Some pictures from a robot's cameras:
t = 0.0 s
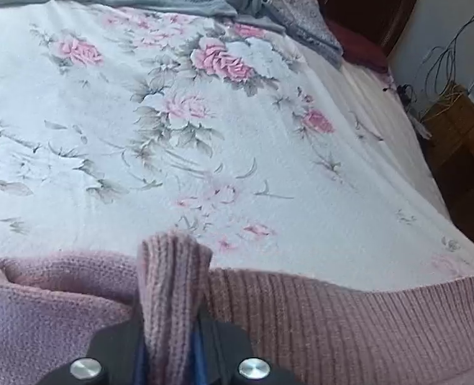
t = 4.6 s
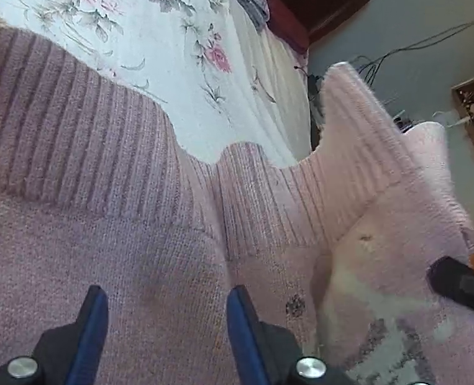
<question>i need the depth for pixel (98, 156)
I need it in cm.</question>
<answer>Depth: 16.6 centimeters.</answer>
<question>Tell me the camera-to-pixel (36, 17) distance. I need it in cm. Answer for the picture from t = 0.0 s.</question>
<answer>59.0 centimeters or so.</answer>
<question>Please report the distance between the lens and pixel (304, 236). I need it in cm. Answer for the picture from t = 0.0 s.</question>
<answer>The camera is 51.6 centimeters from pixel (304, 236).</answer>
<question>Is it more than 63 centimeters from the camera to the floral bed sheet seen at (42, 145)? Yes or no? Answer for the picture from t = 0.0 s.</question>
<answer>No.</answer>
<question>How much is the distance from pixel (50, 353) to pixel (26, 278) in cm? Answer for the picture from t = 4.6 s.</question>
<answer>About 7.3 centimeters.</answer>
